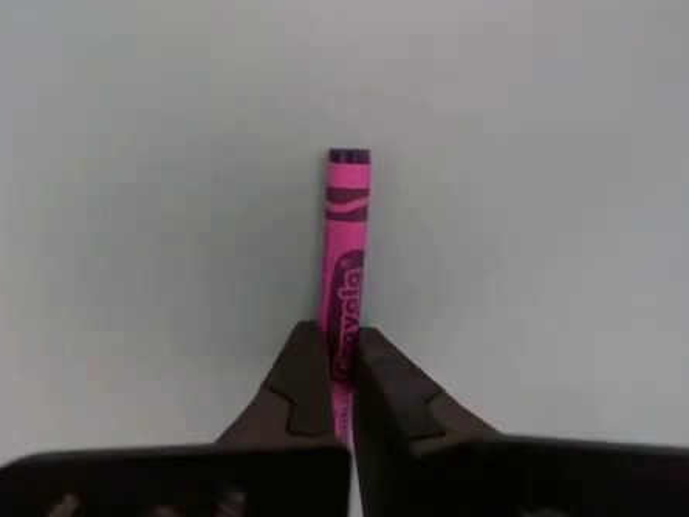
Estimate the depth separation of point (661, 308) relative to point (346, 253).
0.020 m.
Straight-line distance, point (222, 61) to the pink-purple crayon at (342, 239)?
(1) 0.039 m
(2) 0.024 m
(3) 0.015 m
(1) 0.039 m
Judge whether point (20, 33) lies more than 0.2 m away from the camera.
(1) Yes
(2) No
(2) No
